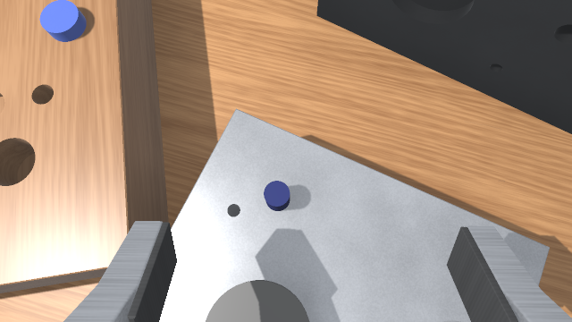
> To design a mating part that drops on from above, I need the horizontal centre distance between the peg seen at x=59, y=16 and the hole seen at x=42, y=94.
3.8 cm
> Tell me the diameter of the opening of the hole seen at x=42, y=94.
1.0 cm
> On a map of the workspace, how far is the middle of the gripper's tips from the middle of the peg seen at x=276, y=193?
2.5 cm
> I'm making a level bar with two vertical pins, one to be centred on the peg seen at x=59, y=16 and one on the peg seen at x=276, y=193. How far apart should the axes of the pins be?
13.8 cm
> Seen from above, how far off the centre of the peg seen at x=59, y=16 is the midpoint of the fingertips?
16.2 cm
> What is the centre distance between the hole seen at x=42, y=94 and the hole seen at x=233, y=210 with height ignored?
10.9 cm
